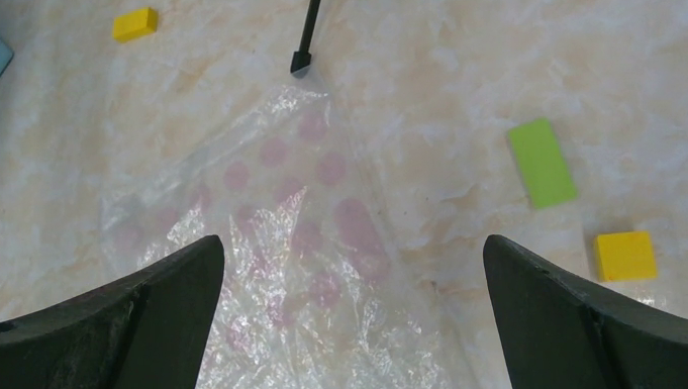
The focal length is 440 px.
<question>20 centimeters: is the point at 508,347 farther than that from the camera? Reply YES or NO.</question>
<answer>NO</answer>
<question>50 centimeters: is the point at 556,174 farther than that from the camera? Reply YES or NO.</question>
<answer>NO</answer>
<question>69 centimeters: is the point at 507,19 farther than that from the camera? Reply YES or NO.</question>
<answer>NO</answer>
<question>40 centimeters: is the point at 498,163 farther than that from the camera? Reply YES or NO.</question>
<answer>NO</answer>
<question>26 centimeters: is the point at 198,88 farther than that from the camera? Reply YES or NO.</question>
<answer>YES</answer>
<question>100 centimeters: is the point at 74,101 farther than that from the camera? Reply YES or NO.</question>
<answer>NO</answer>
